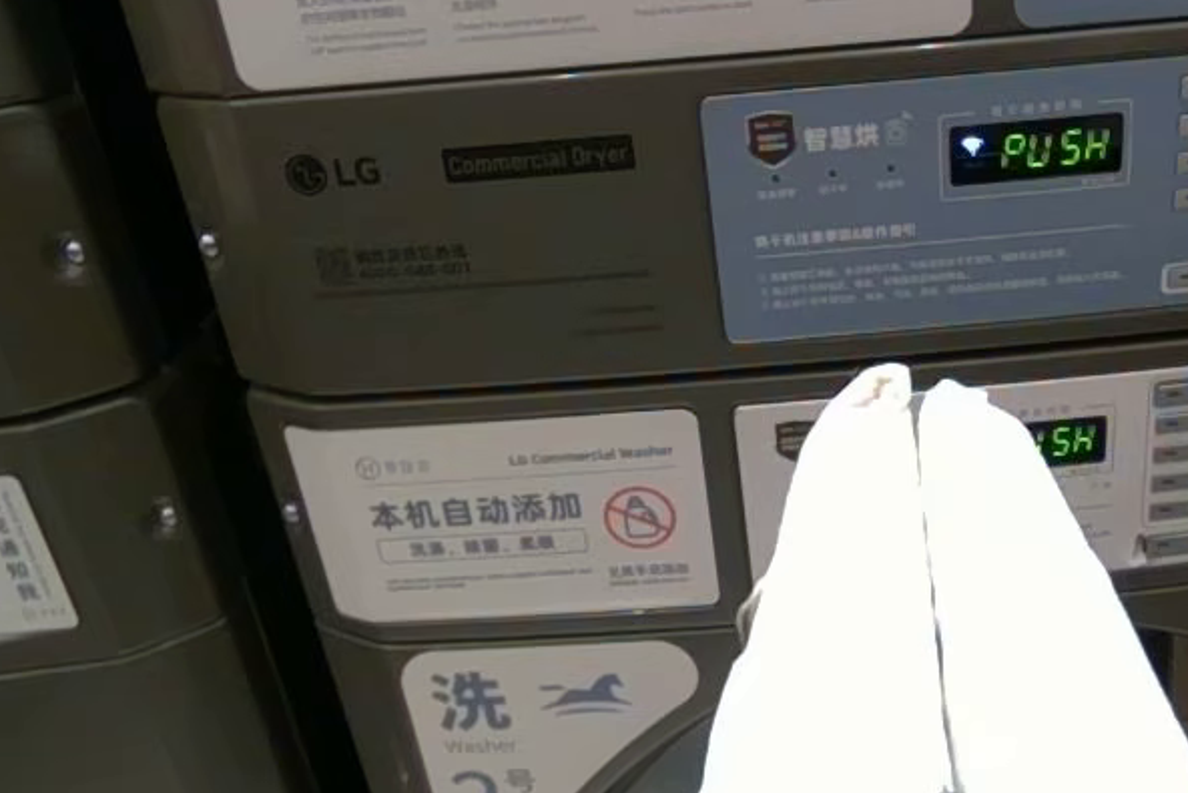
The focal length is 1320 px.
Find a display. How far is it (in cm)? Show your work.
Location: (1028, 147)
Endpoints: (949, 157), (1121, 142)
Apparent size = √((1121 - 949)² + (157 - 142)²) = 173 px
True size ≈ 6.9 cm
Depth = focal length × true size / apparent size = 1320 × 6.9 / 173 = 52.6 cm
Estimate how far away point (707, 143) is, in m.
0.514
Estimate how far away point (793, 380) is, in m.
0.568
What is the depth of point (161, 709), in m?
0.670
